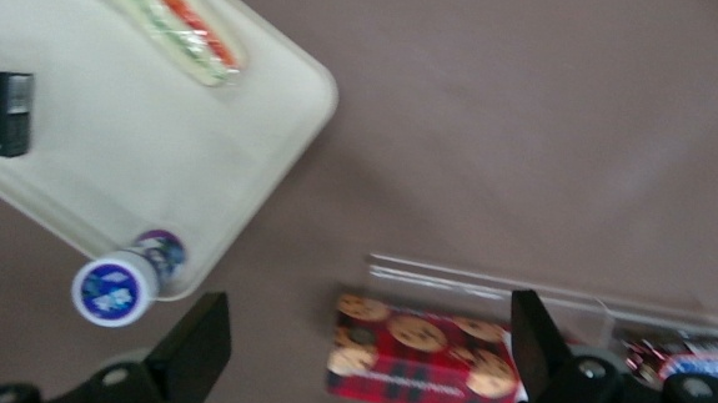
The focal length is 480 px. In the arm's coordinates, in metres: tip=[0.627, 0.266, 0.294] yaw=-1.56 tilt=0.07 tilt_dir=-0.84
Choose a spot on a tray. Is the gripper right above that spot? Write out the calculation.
Tray: at (140, 147)
Where the gripper would land: (378, 162)
Offset right in the image ~ -0.217 m
Offset up in the image ~ 0.019 m
Image right, in the arm's axes = (cos(yaw), sin(yaw)) = (cos(-1.56), sin(-1.56)) = (0.011, -1.000)
Image up, in the arm's axes = (-sin(yaw), cos(yaw)) = (1.000, 0.011)
Move = offset right * image right + offset up * image up = -0.217 * (0.011, -1.000) + 0.019 * (1.000, 0.011) = (0.017, 0.217) m
New position = tip + move = (0.627, 0.266) + (0.017, 0.217) = (0.644, 0.483) m
Length of the move = sqrt(0.017**2 + 0.217**2) = 0.218 m
Lined up (within 0.02 m)? 0.218 >= 0.02, so no
